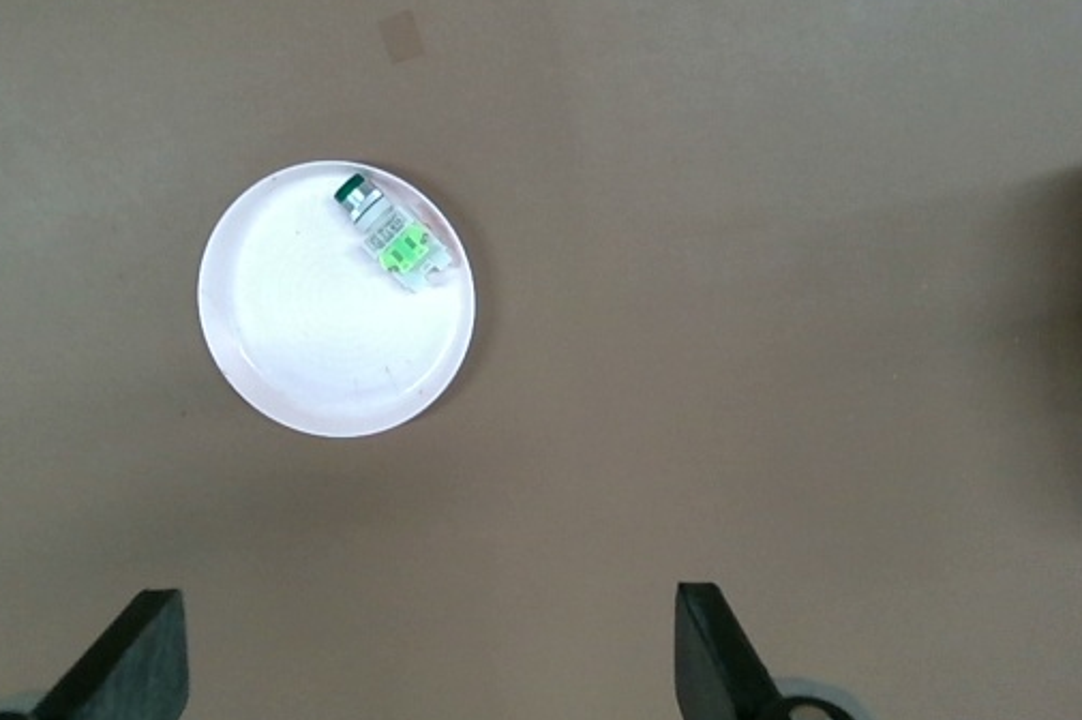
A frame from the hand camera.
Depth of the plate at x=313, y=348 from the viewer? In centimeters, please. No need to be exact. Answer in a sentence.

The camera sees the plate at x=313, y=348 at a depth of 57 centimeters.

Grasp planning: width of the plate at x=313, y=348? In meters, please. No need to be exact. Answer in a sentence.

Measured across, the plate at x=313, y=348 comes to 0.19 meters.

